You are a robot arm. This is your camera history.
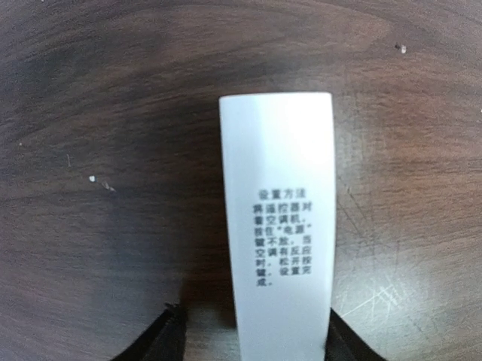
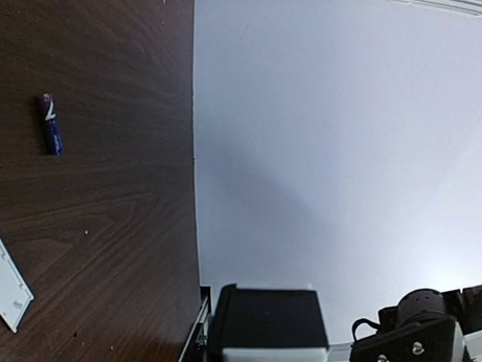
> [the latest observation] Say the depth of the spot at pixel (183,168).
63.5 cm
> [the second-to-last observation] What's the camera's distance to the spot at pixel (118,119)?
8.7 cm
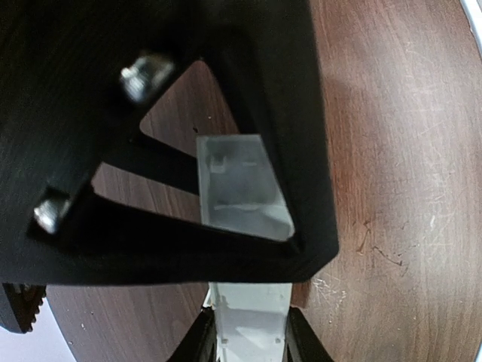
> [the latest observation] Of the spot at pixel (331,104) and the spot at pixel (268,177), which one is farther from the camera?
the spot at pixel (331,104)
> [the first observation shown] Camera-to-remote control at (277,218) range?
6.2 cm
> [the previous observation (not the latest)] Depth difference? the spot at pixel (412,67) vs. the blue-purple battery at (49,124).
52.5 cm
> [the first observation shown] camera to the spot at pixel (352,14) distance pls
7.9 cm
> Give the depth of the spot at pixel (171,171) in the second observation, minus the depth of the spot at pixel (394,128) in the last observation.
43.4 cm
